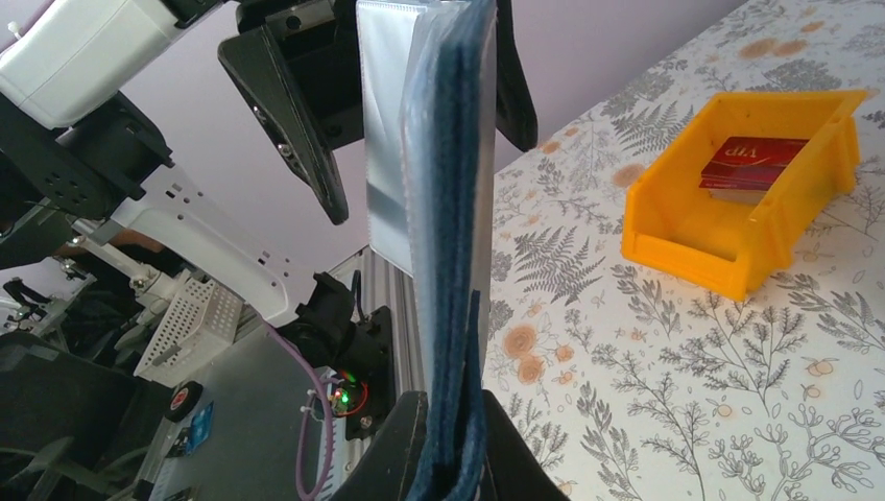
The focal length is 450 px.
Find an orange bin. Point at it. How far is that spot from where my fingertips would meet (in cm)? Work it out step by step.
Where the fingertips would meet: at (453, 413), depth ≈ 9.5 cm
Orange bin: at (731, 223), depth ≈ 42.1 cm
Forward = object depth − fingertip depth = 42.1 − 9.5 = 32.6 cm
Right of the fingertips ≈ 26.9 cm
Down from the fingertips ≈ -6.3 cm
Straight-line distance = √(forward² + right² + down²) = √(32.6² + 26.9² + (-6.3)²) = 42.7 cm
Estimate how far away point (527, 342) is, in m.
0.476
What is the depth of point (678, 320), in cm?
39.1
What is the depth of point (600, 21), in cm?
67.5
